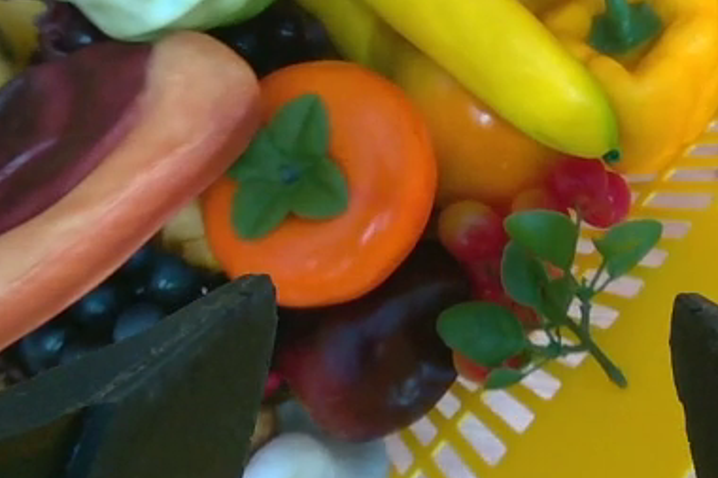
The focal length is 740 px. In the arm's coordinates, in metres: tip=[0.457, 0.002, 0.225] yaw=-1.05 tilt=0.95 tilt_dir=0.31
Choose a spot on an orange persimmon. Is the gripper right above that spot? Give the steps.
Orange persimmon: at (329, 246)
Where the gripper would land: (387, 274)
Offset right in the image ≈ -0.020 m
Offset up in the image ≈ 0.009 m
Image right, in the arm's axes = (cos(yaw), sin(yaw)) = (cos(-1.05), sin(-1.05)) = (0.498, -0.867)
Image up, in the arm's axes = (-sin(yaw), cos(yaw)) = (0.867, 0.498)
Move = offset right × image right + offset up × image up = -0.020 × (0.498, -0.867) + 0.009 × (0.867, 0.498) = (-0.002, 0.022) m
Target = tip + move = (0.457, 0.002) + (-0.002, 0.022) = (0.455, 0.024) m
Distance to move = √((-0.002)² + 0.022²) = 0.022 m
Lined up (within 0.02 m)? 0.022 ≥ 0.02, so no
